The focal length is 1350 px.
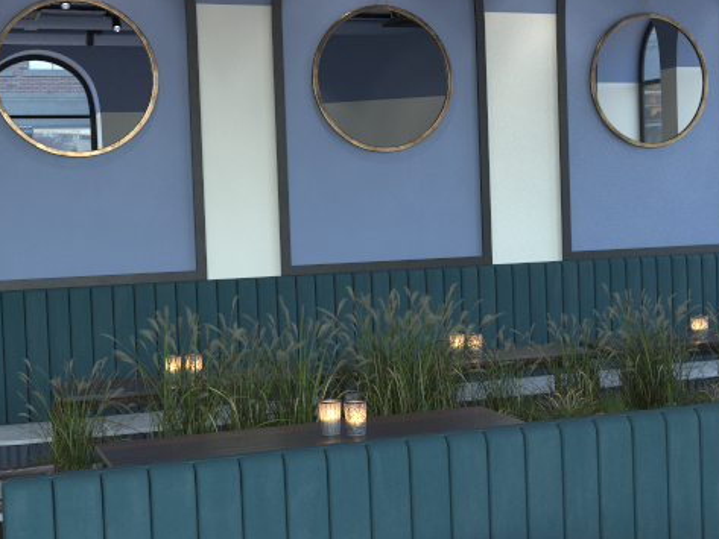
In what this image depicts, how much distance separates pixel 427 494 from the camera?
11.6 ft

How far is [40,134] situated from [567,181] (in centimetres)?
310

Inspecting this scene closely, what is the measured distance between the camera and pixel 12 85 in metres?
7.31

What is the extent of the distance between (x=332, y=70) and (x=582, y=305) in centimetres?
211

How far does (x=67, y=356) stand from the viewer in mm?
7388

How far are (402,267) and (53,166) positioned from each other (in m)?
2.02

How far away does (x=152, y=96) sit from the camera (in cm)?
751

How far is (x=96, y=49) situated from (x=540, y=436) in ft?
14.9

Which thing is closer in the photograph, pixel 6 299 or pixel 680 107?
pixel 6 299

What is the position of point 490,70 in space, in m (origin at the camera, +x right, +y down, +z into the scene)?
(0.79, -1.21, 8.12)

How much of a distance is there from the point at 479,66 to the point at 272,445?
4.01 metres

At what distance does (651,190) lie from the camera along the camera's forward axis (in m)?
8.49

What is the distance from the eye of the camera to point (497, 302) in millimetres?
8111

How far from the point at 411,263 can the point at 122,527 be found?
4.81 meters

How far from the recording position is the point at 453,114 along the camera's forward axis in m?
8.06

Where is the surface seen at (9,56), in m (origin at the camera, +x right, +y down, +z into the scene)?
(-1.81, -1.11, 7.31)

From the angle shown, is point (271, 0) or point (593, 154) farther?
point (593, 154)

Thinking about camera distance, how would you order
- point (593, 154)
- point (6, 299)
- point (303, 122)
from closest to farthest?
1. point (6, 299)
2. point (303, 122)
3. point (593, 154)

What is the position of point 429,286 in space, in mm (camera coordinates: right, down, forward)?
(415, 99, 7977)

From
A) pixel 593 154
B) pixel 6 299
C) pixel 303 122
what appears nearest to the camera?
pixel 6 299

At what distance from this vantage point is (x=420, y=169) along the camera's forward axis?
8017 millimetres

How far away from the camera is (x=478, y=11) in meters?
8.05

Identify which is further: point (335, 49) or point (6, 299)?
point (335, 49)
